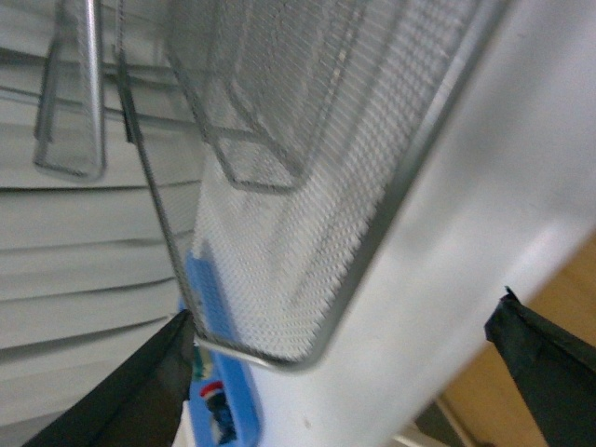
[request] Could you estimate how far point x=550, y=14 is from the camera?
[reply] 0.149 m
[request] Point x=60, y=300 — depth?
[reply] 0.631 m
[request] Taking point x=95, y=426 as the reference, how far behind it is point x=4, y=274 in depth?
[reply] 0.488 m
